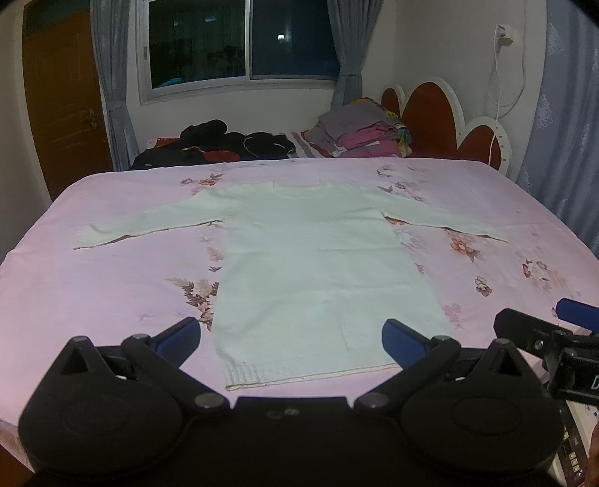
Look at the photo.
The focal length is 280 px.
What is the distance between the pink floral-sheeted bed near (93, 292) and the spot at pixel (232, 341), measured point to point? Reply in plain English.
Around 0.28 m.
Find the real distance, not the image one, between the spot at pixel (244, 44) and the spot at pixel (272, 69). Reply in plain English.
Just about 0.31 m.
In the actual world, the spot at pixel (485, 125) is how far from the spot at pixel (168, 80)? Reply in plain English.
2.21 m or so.
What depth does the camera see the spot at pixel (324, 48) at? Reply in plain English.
Looks like 1.81 m.
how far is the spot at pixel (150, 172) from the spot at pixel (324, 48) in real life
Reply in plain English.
1.87 m
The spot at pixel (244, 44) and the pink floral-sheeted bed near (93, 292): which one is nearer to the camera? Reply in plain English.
The pink floral-sheeted bed near (93, 292), it seems.
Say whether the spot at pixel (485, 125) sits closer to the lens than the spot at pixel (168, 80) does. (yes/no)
Yes.
